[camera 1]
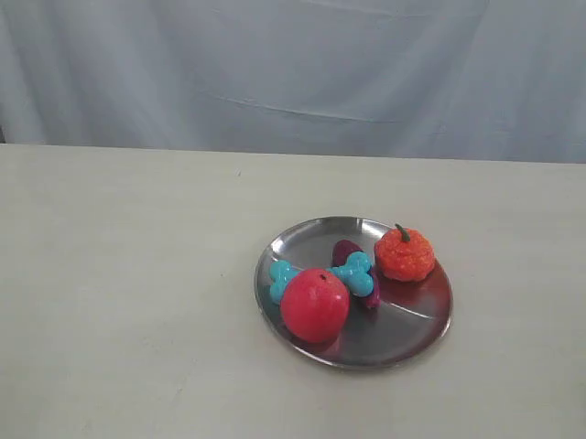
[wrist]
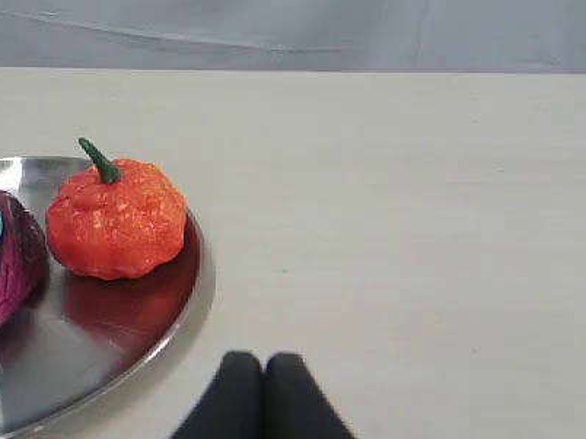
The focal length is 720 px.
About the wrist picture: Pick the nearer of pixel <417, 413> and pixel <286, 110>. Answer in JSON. {"value": "pixel <417, 413>"}
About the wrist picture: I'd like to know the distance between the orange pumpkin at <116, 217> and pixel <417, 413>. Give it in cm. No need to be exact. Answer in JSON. {"value_cm": 19}
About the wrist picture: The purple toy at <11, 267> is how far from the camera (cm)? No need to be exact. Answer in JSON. {"value_cm": 39}
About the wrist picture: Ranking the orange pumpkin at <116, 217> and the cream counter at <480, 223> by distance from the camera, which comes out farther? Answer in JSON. {"value": "cream counter"}
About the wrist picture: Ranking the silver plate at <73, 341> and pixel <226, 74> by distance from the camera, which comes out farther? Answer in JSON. {"value": "pixel <226, 74>"}
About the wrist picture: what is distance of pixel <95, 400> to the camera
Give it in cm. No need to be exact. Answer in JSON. {"value_cm": 34}
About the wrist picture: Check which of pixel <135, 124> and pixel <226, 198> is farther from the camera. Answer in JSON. {"value": "pixel <135, 124>"}
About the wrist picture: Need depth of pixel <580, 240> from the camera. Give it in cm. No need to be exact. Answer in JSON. {"value_cm": 46}
